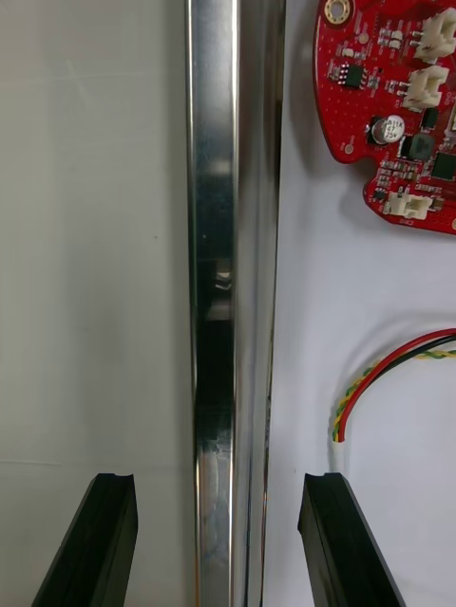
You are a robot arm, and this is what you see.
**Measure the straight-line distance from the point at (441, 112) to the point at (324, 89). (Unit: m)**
around 0.031 m

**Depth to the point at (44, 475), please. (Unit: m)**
around 0.148 m

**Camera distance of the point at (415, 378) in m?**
around 0.127 m

